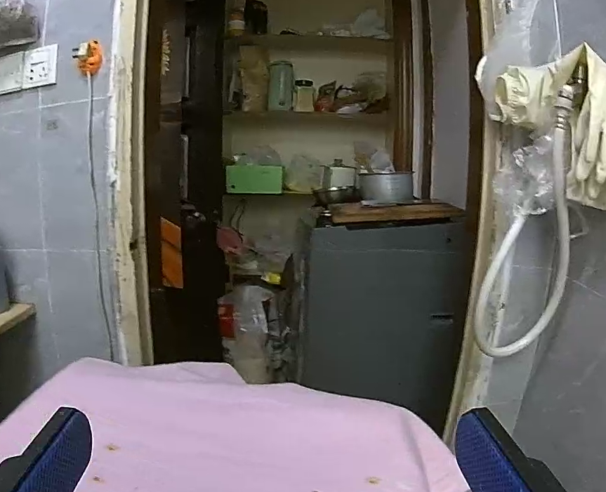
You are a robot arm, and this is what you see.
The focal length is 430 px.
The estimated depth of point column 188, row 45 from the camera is 1.51 meters.
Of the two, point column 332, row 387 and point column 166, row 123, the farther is point column 166, row 123.
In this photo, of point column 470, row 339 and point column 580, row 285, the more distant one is point column 470, row 339.
